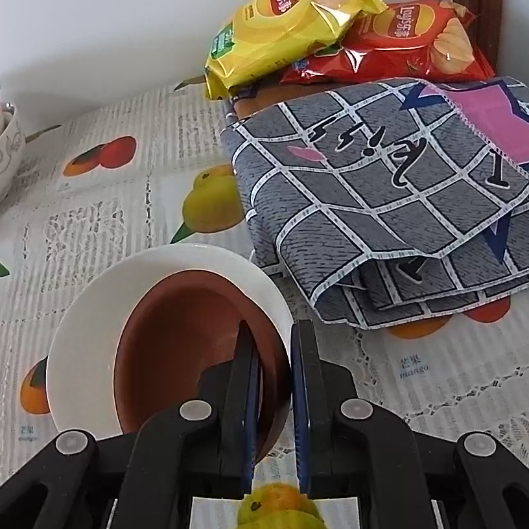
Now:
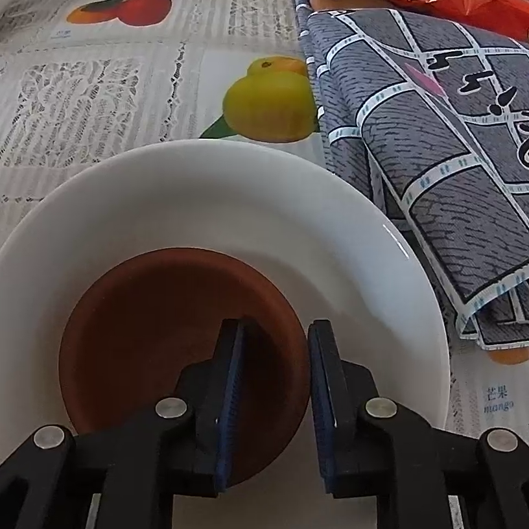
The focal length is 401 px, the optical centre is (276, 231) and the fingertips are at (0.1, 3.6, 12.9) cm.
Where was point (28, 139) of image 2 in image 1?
[59, 269]
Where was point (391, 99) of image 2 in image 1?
[265, 184]
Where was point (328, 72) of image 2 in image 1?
[237, 173]
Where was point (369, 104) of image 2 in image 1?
[253, 192]
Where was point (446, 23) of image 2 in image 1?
[322, 96]
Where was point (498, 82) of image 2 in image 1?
[367, 129]
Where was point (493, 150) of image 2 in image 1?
[364, 185]
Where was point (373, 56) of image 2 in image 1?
[255, 154]
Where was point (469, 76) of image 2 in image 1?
[343, 134]
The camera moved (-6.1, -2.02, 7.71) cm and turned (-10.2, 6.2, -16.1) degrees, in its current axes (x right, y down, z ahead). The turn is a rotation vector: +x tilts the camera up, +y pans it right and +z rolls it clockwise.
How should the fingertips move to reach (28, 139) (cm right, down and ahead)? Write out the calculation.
Match in image 1: (59, 269)
Lens distortion: too large to triangulate
Estimated depth: about 18.5 cm
Right of the camera: about -13.6 cm
Down from the camera: about -5.1 cm
From the fingertips = (right, down, depth) - fingertips = (-13.6, -5.1, 18.5) - (0.1, 3.6, 12.9) = (-13.7, -8.7, 5.6) cm
If I closed now, would that point be between the fingertips? no
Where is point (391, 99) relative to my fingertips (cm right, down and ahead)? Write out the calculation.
Match in image 1: (265, 184)
Lens distortion: large, but it has little effect on this depth
Without the rotation = (265, 184) rotated by (10.2, -6.2, 16.1) degrees = (245, 102)
Disparity in x = 245 - 391 = -146 px
Pixels from centre = 245 - 276 = -31 px
Depth = (focal length * move right - pixels from centre * move ahead) / disparity = (401 * (-6.1) - (-31) * 7.71) / (-146) = (-2446.1 - (-239.01)) / (-146) = -2207.09 / (-146) = 15.1 cm
Right of the camera: about 4.7 cm
Down from the camera: about -5.3 cm
From the fingertips = (right, down, depth) - fingertips = (4.7, -5.3, 15.1) - (0.1, 3.6, 12.9) = (4.6, -8.9, 2.2) cm
If I closed now, would that point be between the fingertips? no
